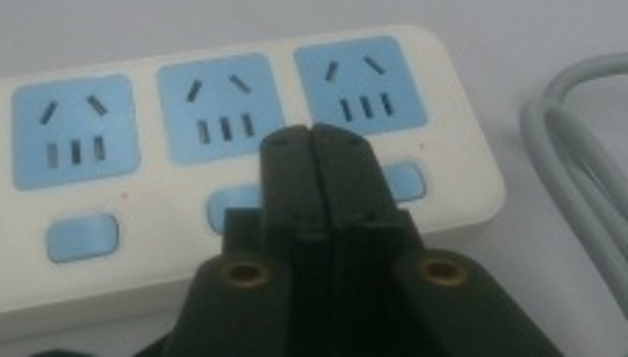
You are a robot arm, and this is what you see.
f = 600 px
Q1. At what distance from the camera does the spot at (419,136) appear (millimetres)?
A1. 177 mm

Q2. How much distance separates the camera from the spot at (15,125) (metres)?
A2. 0.160 m

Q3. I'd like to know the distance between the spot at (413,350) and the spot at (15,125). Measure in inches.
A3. 5.3 in

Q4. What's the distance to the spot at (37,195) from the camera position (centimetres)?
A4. 15.3 cm

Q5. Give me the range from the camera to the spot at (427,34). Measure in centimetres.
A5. 19.5 cm

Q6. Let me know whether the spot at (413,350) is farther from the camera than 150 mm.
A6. no

